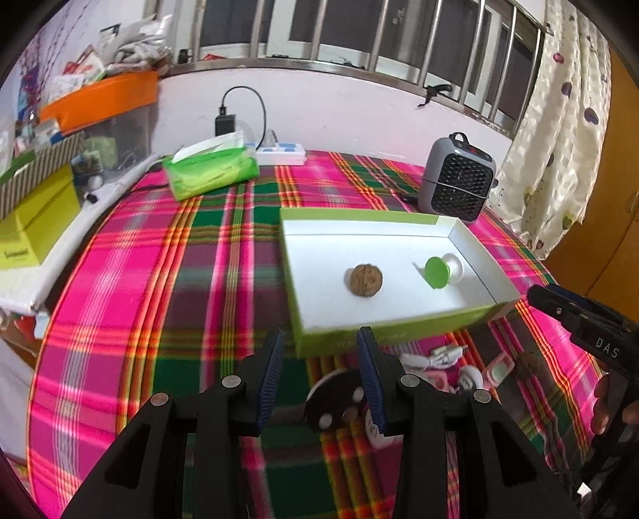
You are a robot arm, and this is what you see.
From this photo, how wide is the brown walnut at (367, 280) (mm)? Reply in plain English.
Around 28 mm across.
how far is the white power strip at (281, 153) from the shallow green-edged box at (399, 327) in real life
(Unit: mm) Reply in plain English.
roughly 376 mm
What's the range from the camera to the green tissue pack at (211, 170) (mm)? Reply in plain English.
That's 306 mm.
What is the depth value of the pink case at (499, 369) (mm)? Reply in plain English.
It's roughly 150 mm from the lens.
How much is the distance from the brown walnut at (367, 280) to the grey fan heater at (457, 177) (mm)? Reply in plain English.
It's about 238 mm.
